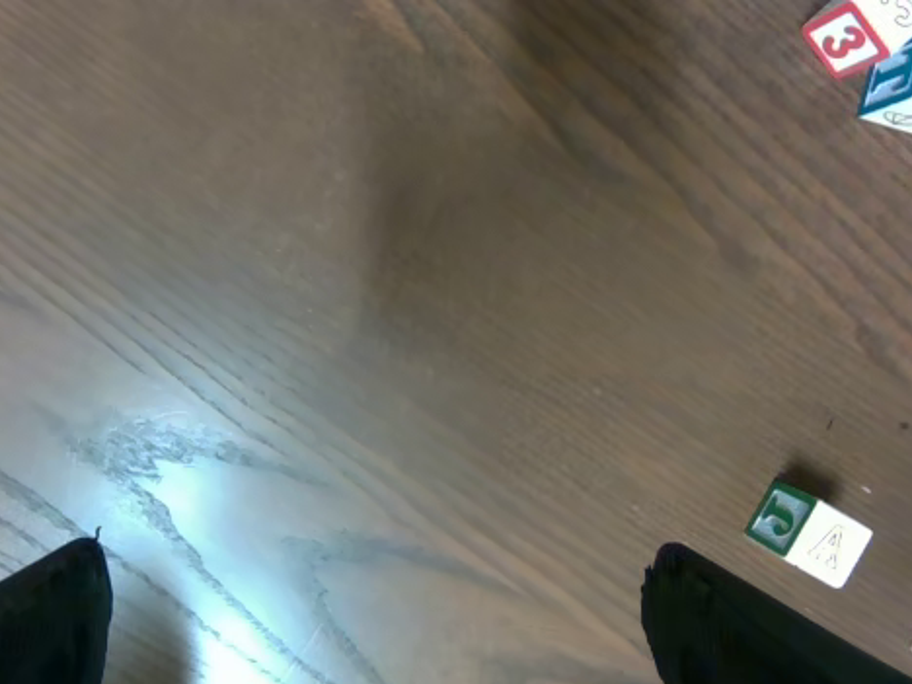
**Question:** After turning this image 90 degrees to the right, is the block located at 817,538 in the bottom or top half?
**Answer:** bottom

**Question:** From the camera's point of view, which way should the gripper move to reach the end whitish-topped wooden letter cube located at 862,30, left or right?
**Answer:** right

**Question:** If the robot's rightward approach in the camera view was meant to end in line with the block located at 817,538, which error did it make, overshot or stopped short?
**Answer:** stopped short

